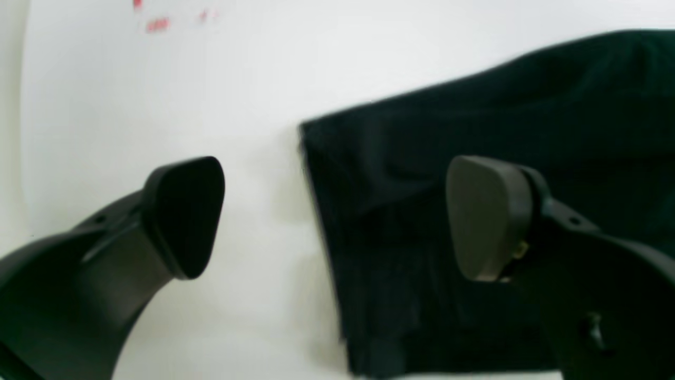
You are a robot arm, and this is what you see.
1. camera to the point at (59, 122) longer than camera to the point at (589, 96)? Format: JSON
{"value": true}
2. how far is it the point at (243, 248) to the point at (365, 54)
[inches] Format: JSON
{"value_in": 7.2}
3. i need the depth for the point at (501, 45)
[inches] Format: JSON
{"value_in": 8.4}
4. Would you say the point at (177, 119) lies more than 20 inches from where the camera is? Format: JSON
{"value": false}
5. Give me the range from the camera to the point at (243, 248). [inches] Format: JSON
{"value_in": 9.1}
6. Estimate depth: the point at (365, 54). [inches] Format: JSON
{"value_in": 8.9}
